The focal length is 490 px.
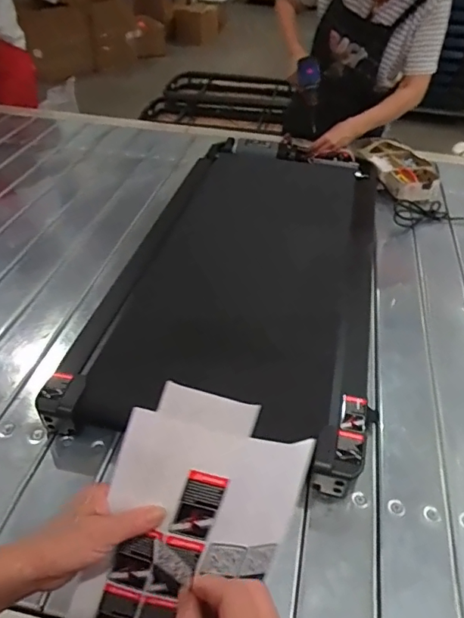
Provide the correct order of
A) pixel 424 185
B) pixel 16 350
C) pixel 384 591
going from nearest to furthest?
pixel 384 591, pixel 16 350, pixel 424 185

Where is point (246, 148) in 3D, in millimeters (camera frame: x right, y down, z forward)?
(43, -478, 1492)

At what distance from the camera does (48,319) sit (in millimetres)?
1028

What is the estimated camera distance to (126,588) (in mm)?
434

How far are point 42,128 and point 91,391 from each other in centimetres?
138.2

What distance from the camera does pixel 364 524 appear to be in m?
0.686

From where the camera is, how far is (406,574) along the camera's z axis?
2.081 feet

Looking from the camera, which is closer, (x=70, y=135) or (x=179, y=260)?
(x=179, y=260)

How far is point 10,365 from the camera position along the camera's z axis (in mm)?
889

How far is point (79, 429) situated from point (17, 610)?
26.3 cm

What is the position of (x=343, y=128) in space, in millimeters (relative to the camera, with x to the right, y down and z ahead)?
(337, -546, 1509)

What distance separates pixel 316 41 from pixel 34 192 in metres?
1.049

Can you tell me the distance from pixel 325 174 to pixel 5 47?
4.196 feet

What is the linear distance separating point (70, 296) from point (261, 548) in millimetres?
824

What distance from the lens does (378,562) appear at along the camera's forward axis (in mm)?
646

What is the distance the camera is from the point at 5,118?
1.889 m

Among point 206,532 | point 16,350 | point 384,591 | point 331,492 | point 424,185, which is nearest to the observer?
point 206,532

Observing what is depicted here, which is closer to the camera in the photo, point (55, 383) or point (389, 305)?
point (55, 383)

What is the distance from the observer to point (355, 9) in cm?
147.7

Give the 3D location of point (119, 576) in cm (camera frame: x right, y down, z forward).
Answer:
(-10.0, 23.8, 43.2)

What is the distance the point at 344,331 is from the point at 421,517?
311mm

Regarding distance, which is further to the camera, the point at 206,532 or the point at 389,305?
the point at 389,305

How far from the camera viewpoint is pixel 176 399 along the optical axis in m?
0.391
